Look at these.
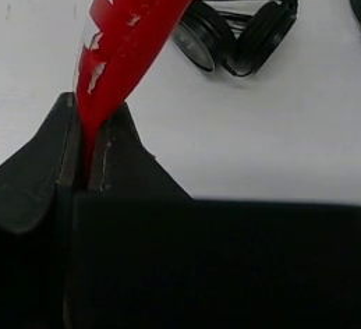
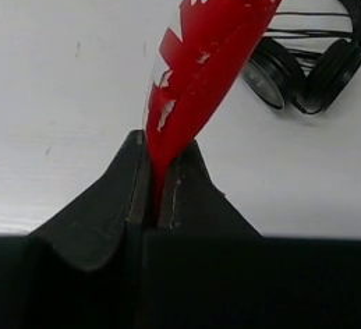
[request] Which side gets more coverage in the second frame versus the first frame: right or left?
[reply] left
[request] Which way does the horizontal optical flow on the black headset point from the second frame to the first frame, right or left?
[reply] left
